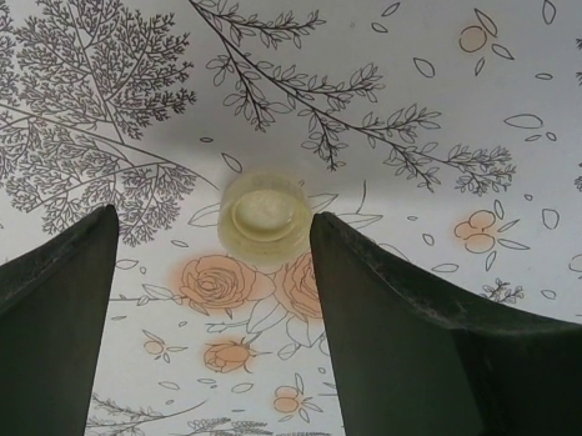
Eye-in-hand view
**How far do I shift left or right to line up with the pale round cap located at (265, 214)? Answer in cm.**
right 1.7 cm

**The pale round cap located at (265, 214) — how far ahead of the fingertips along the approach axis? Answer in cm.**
1.0 cm

